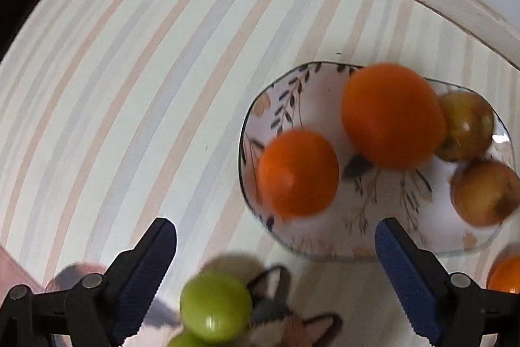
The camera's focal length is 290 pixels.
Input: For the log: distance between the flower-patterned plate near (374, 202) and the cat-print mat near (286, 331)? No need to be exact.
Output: roughly 14 cm
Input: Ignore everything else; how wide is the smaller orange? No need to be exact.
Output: I'd put it at 6 cm.
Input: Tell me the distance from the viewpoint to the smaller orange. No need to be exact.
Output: Around 18 cm.
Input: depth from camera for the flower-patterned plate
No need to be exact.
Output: It's roughly 23 cm from the lens.
